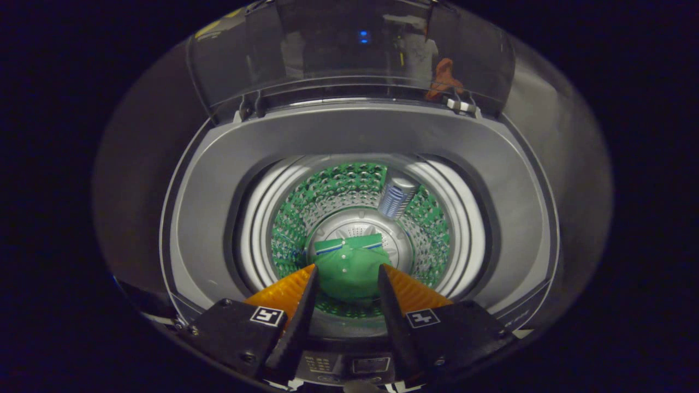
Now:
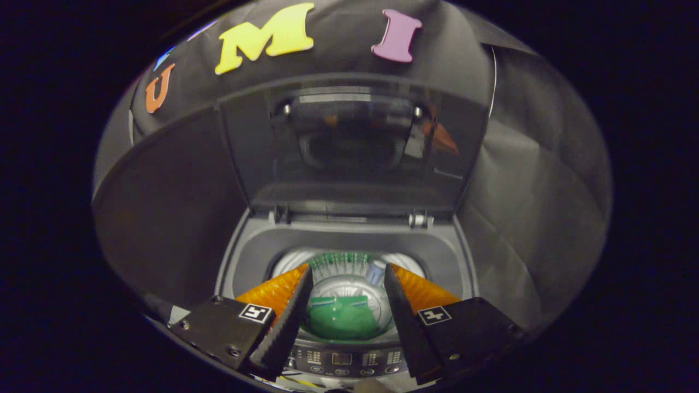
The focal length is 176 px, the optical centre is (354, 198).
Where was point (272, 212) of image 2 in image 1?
[239, 108]
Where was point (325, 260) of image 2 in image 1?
[321, 171]
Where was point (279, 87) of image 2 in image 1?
out of view
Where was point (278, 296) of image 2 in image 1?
on the gripper
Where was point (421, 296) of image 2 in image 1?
on the gripper
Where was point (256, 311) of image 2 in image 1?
on the gripper
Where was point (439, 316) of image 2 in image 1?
on the gripper
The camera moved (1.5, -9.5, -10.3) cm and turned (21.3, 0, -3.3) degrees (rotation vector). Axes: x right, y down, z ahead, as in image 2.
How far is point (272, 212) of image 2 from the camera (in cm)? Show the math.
Same point in image 1: (239, 108)
Lens distortion: too large to triangulate
Depth by eye ≈ 29.0 cm
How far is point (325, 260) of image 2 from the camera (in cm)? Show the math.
Same point in image 1: (321, 171)
Lens distortion: too large to triangulate
Depth by eye ≈ 30.6 cm
